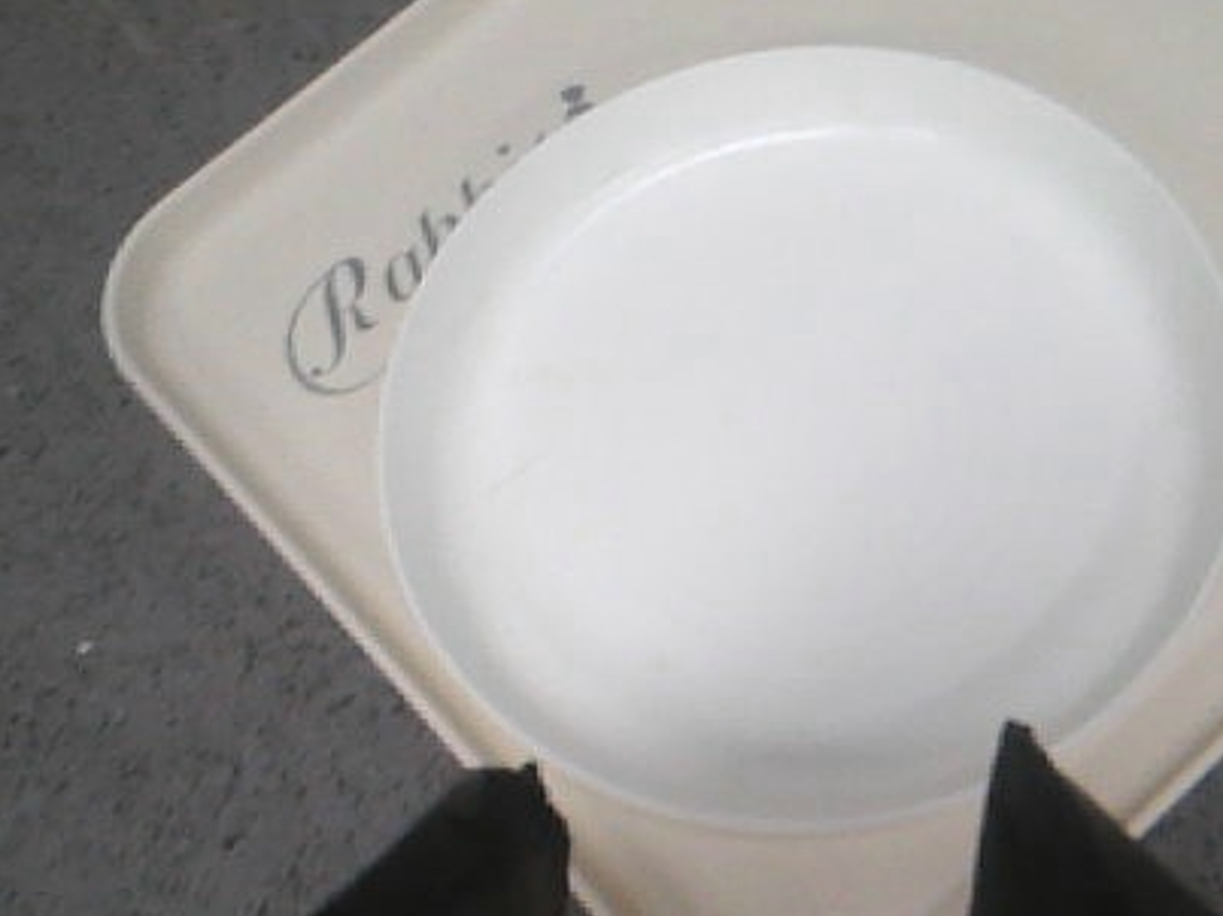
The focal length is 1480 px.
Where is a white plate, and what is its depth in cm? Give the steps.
Pixel: (817, 389)
Opposite edges: (439, 646), (1185, 220)
Span in pixels = √((1185 - 439)² + (646 - 220)²) = 859 px
Actual span ≈ 18.0 cm
Depth = focal length × actual span / span in pixels = 1480 × 18.0 / 859 = 31.0 cm
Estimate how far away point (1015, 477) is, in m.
0.316
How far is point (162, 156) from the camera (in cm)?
38.6
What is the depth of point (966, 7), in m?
0.368
